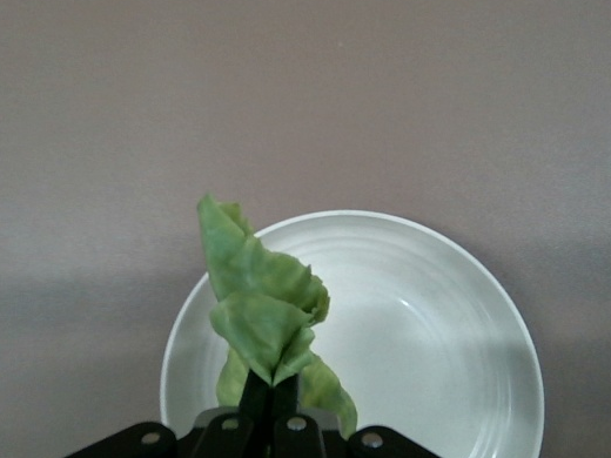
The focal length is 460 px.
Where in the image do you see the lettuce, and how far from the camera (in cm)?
(257, 296), 14.6 cm

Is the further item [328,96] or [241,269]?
[328,96]

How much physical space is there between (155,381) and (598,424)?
0.815 ft

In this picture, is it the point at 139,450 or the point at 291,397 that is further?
the point at 291,397

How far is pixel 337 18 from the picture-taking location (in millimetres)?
268

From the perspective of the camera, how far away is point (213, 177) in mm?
271

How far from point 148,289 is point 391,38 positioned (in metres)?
0.21

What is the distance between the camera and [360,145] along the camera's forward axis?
263mm

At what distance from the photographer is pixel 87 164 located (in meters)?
0.28

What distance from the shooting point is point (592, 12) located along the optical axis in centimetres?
25.3

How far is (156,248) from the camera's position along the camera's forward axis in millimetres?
272

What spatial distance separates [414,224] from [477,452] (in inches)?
4.91

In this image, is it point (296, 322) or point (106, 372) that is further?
point (106, 372)

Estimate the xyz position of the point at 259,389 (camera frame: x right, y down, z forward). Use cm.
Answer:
(-1.4, 4.9, 14.0)

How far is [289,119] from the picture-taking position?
26.8cm

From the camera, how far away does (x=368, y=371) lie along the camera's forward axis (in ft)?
0.82

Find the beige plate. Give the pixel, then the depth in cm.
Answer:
(430, 343), 24.8 cm

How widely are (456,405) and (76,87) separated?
29.2 centimetres

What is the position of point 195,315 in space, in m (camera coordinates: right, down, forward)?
(-0.059, 0.047, 0.245)
